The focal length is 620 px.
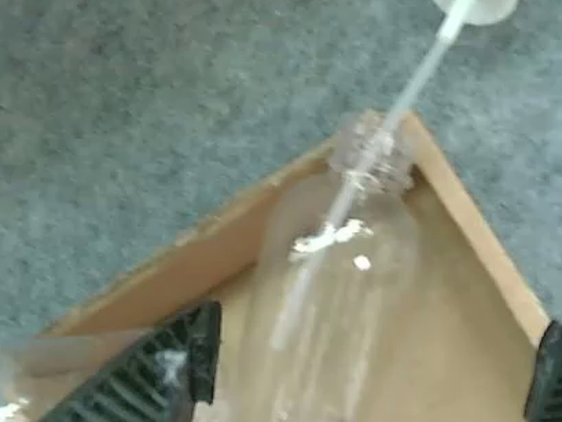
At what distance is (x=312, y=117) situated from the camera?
0.664 feet

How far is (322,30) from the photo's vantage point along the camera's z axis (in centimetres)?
20.3

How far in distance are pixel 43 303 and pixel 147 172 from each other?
0.228 feet

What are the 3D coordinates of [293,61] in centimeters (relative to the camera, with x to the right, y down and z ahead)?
(0.4, -5.0, 20.7)

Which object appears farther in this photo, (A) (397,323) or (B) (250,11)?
(B) (250,11)

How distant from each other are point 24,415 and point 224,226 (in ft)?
0.217

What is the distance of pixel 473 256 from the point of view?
17.7 cm

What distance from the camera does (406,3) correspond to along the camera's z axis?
192 millimetres

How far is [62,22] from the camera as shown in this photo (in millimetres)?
252

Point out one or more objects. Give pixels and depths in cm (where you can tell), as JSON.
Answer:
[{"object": "box", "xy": [470, 232], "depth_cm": 14.1}, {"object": "clear bottle", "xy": [326, 289]}]

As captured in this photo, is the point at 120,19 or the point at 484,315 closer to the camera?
the point at 484,315

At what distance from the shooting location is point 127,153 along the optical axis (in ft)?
0.768

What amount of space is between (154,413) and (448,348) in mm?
106

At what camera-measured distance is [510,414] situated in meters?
0.169

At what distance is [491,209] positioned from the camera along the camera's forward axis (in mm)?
176

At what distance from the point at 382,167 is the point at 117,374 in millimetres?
77

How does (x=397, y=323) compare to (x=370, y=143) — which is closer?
(x=370, y=143)

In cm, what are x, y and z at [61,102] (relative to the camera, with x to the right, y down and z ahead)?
(-8.9, -4.4, 25.0)
